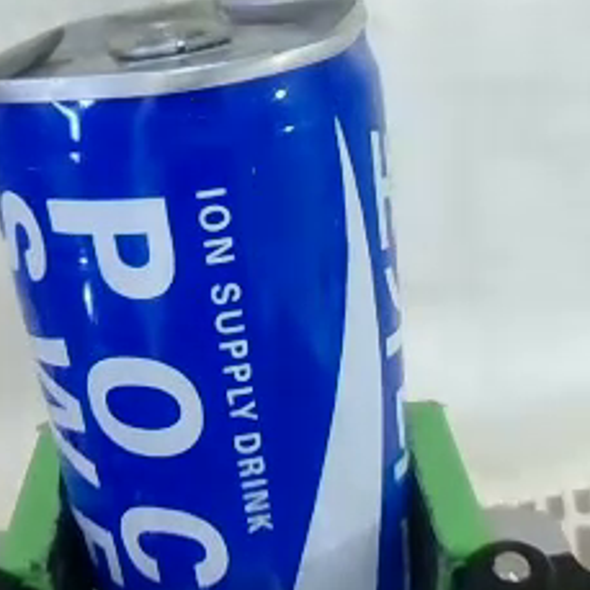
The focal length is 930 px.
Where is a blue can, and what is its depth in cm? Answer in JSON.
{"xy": [181, 150], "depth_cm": 9.6}
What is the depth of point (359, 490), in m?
0.114
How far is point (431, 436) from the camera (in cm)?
13.6
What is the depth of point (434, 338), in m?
0.324
